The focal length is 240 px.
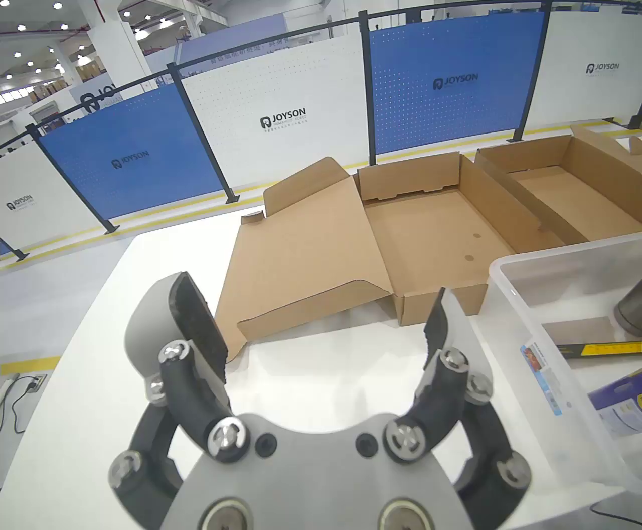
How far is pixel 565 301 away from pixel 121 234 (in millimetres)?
3331

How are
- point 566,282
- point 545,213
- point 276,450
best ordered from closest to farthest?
point 276,450 → point 566,282 → point 545,213

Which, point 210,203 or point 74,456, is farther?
point 210,203

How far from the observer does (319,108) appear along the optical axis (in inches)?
79.59

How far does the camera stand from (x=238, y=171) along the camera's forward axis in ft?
7.742

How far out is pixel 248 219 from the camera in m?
0.538

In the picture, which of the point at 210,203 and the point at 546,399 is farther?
the point at 210,203

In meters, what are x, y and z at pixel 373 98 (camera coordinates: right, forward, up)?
(0.488, 1.989, 1.509)

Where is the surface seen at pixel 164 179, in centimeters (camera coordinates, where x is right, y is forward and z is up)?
(-151.9, 233.0, 95.2)

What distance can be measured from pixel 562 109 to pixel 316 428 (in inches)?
136.72

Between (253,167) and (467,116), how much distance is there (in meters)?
2.082

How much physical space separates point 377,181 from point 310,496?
20.03 inches

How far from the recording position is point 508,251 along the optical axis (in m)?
0.357

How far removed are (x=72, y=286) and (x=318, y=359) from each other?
2.779 meters

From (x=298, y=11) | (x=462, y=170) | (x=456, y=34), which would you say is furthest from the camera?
(x=298, y=11)

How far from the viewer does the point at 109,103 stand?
187.2cm

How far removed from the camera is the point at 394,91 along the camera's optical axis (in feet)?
6.432

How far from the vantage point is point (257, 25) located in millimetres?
1778

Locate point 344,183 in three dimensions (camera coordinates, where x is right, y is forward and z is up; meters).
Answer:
(0.054, 0.466, 0.178)

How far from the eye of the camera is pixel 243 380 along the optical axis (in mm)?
303

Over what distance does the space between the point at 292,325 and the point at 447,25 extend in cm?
257.6

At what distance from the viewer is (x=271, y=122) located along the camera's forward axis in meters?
2.068
